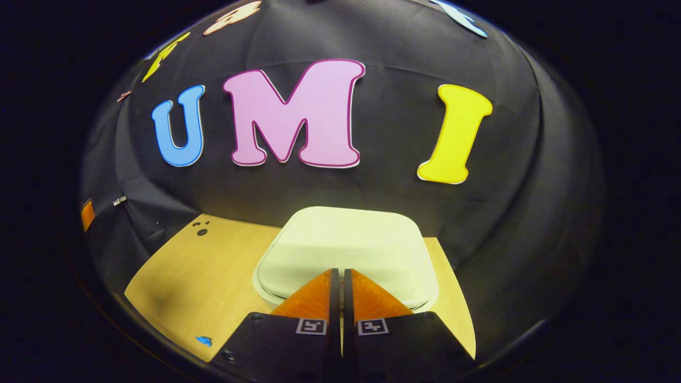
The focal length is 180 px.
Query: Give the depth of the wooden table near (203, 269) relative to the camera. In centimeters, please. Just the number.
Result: 40.9
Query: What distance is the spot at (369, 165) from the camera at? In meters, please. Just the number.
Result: 0.425
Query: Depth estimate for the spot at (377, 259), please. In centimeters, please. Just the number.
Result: 18.4
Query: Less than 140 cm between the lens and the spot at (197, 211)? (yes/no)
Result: yes
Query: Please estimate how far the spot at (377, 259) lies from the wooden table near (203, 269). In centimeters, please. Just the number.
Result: 60.7
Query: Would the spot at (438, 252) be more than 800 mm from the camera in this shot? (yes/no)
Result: no
